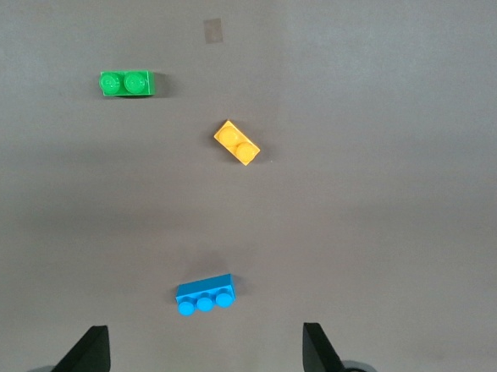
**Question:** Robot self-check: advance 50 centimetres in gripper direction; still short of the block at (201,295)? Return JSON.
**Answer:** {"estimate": false}

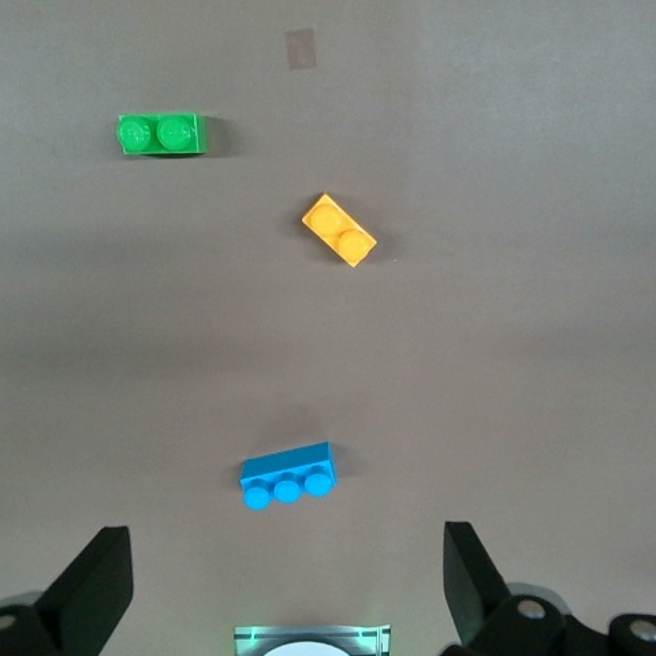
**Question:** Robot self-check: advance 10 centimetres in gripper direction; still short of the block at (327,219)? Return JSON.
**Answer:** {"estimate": true}

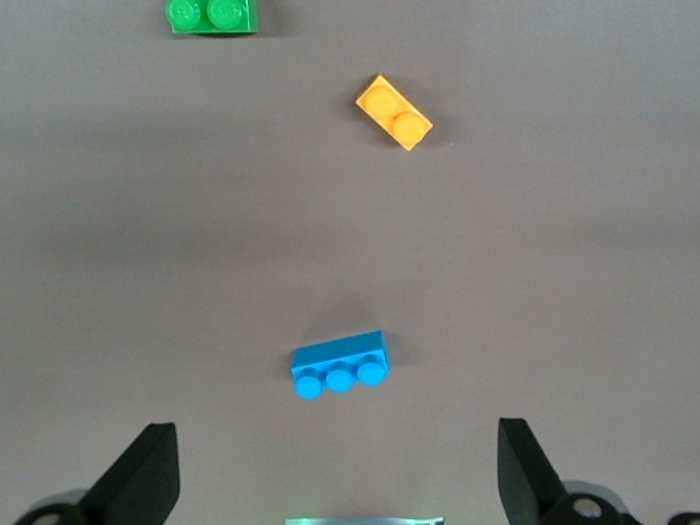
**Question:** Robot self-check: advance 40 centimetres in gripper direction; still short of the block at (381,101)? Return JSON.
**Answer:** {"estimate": false}

